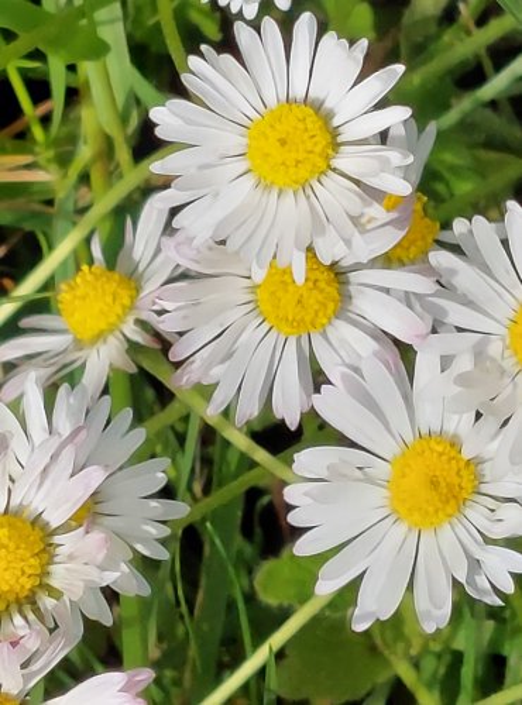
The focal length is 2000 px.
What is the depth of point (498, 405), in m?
0.159
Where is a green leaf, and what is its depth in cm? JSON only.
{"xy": [296, 581], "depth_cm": 17.6}
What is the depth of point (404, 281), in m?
0.161
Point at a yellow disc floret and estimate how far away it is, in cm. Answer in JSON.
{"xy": [431, 482], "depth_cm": 16.2}
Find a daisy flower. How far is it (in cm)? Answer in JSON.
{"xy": [280, 326], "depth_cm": 16.6}
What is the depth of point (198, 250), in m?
0.166
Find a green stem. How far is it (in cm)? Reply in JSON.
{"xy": [216, 420], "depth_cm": 17.2}
